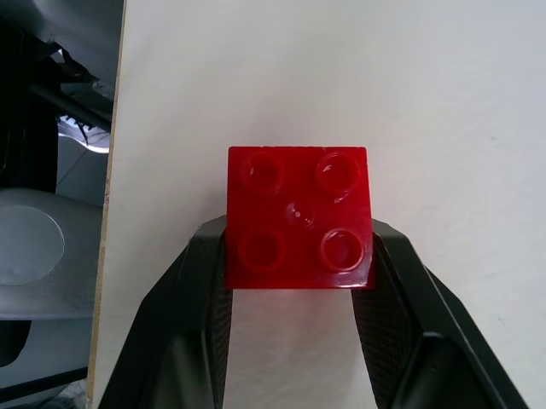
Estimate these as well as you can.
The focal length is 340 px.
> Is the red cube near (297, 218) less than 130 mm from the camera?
yes
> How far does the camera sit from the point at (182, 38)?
133 mm
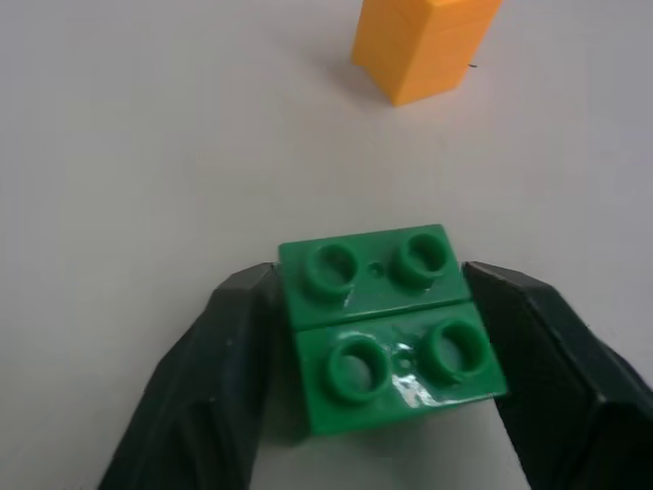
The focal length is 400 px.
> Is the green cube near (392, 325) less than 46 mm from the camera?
no
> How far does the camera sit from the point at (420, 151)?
131 mm
